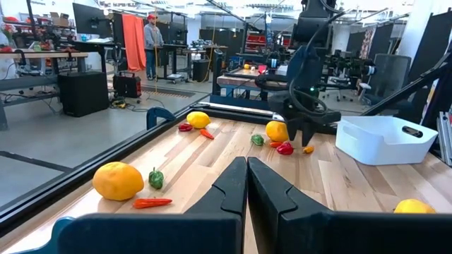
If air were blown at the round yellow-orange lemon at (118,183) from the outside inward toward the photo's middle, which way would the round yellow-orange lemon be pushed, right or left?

right

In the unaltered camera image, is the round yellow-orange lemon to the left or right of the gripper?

left

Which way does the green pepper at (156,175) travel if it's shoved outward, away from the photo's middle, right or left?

left

